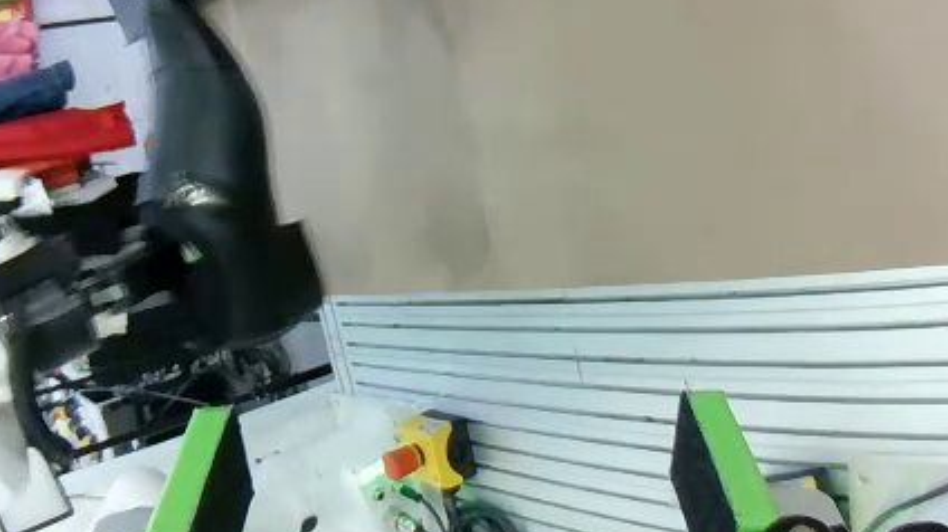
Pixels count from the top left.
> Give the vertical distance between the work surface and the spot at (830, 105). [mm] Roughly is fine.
~0 mm
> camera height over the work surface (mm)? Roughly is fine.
~414 mm
